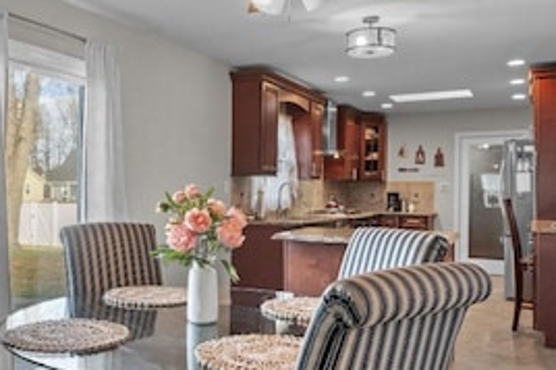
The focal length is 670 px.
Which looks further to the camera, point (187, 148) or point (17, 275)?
point (187, 148)

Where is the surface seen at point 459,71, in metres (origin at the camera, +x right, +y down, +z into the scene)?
(1.66, -1.07, 6.68)

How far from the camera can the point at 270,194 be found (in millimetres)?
7414

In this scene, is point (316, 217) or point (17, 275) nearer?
point (17, 275)

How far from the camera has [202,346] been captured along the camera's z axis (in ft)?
6.70

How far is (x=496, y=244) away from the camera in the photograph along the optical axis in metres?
9.52

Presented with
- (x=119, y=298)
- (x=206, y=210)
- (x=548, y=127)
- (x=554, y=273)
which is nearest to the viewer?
(x=206, y=210)

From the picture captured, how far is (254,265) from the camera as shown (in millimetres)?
6166

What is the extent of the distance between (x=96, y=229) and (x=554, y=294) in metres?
3.58

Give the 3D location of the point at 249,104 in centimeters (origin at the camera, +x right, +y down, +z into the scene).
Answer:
(-29, -75, 631)

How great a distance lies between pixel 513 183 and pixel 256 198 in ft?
9.33

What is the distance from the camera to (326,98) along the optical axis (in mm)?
8244

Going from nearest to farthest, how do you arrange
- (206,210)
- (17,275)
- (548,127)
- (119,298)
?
(206,210) < (119,298) < (17,275) < (548,127)

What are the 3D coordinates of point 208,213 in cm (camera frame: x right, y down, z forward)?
(-25, 10, 229)

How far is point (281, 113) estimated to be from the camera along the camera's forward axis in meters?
7.24

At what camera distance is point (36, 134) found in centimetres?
390

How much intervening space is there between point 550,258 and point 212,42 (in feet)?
9.75

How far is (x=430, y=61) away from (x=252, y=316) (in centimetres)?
419

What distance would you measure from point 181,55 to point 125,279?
268 cm

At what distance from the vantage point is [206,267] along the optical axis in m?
2.35

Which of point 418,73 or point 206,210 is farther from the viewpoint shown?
point 418,73

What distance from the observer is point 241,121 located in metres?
6.32

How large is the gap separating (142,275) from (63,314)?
871 millimetres
